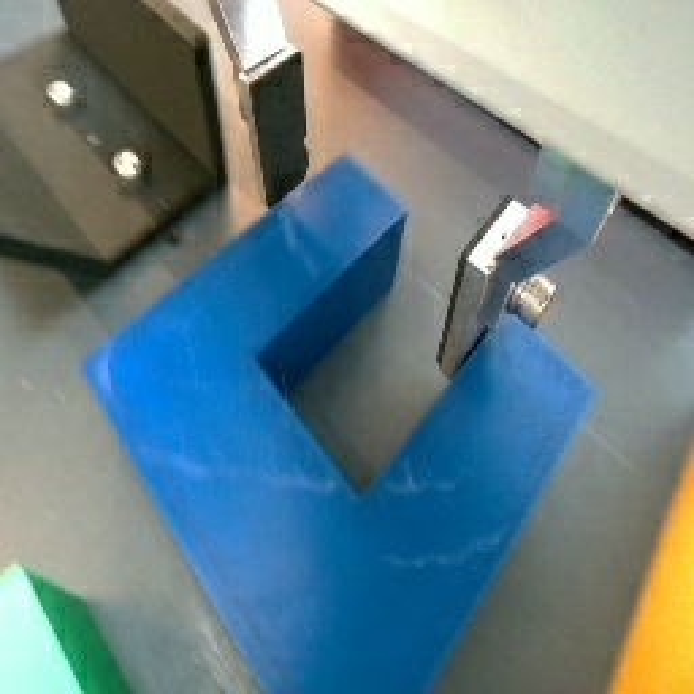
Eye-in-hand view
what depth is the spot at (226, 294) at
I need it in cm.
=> Close to 12.8 cm.
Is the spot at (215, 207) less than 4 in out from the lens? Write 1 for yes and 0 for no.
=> 0
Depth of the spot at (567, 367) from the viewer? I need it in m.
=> Close to 0.129 m.
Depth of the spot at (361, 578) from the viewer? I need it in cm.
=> Roughly 9.3 cm.
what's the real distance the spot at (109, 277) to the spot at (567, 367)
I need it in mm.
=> Estimated: 161 mm.
